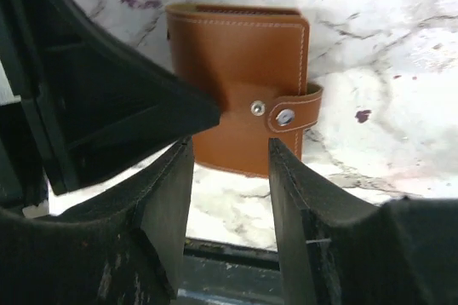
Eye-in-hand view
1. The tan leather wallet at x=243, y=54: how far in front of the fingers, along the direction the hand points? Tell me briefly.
5.0 centimeters along the approach axis.
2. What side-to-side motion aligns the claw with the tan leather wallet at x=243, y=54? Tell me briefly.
Roughly 0.6 centimeters right.
